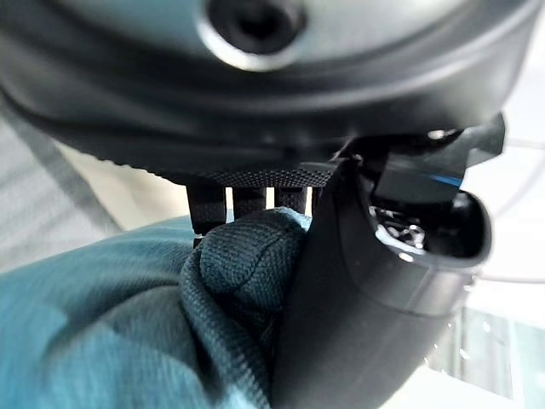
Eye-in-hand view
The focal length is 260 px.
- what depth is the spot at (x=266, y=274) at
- 76 mm
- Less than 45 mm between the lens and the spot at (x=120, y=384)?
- no
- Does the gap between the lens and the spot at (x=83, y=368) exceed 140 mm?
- no
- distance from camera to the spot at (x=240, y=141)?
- 61 mm
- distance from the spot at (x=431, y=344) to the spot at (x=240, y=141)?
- 72 mm
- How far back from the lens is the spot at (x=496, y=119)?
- 61 mm
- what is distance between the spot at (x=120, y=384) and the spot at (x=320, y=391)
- 58 mm
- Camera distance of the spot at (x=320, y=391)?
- 76 mm
